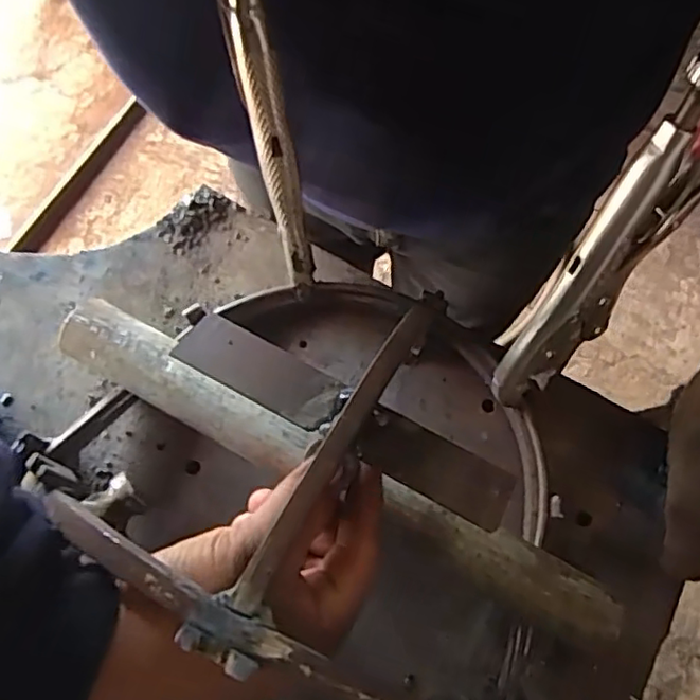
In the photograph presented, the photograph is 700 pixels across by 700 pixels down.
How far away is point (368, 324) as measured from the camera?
1.193 ft

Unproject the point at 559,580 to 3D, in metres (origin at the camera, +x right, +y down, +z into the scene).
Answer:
(0.094, 0.104, 0.282)

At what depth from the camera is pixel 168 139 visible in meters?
1.414

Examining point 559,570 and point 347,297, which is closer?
point 559,570

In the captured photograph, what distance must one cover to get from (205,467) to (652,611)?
0.243 metres

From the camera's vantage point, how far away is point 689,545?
0.950ft

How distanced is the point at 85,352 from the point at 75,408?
0.052 meters

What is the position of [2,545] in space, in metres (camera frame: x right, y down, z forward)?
(-0.110, 0.063, 0.214)

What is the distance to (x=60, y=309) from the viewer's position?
1.224 feet

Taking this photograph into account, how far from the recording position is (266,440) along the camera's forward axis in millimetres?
303

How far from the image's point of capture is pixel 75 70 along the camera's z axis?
1.479 m

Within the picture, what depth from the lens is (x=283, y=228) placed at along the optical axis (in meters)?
0.303

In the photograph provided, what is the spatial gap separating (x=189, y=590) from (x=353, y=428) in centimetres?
7.8

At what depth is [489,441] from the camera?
348 millimetres

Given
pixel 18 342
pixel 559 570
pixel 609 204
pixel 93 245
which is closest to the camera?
pixel 609 204

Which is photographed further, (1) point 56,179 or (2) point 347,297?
(1) point 56,179

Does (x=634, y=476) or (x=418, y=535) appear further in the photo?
(x=634, y=476)

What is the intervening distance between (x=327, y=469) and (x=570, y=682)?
18.2 centimetres

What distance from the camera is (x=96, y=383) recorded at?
1.182ft

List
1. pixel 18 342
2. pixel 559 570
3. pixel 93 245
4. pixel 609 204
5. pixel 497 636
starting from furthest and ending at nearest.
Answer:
pixel 93 245
pixel 18 342
pixel 497 636
pixel 559 570
pixel 609 204

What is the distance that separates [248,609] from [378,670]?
0.435 ft

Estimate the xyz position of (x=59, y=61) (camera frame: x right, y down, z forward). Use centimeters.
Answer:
(-62.5, -62.2, 150.3)

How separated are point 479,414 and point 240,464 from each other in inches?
5.11
